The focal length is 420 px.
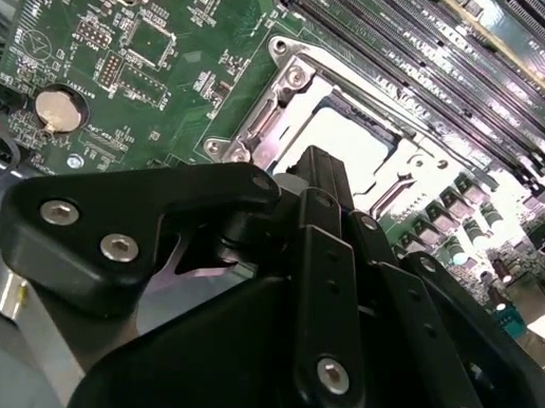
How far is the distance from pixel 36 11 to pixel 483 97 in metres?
0.19

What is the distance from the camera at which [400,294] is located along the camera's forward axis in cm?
9.3

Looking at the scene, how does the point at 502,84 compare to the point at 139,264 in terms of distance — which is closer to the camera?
the point at 139,264

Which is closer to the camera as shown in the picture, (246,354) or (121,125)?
(246,354)

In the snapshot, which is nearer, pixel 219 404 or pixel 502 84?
pixel 219 404

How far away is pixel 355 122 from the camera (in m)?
0.18

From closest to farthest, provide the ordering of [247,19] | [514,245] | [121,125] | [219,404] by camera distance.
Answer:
1. [219,404]
2. [247,19]
3. [121,125]
4. [514,245]

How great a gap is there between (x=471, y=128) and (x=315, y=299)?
142 mm

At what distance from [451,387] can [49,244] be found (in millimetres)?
73

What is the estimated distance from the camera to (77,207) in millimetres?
80

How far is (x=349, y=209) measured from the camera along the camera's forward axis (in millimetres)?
133

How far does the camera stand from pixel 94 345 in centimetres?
7.0

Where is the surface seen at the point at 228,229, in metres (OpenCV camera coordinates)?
(-0.011, 0.007, 0.110)

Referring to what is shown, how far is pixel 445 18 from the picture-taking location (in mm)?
161

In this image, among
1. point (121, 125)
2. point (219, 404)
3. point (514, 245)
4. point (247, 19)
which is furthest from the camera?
point (514, 245)

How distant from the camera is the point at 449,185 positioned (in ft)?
0.67

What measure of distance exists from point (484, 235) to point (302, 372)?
7.14 inches

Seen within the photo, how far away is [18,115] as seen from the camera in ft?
0.65

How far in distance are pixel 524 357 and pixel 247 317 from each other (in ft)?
0.22

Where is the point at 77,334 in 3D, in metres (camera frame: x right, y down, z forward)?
(-0.032, 0.022, 0.071)

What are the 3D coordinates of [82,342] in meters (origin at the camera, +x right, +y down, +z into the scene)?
(-0.031, 0.023, 0.070)

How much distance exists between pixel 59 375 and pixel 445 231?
194mm

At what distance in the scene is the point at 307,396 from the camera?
6.0 centimetres
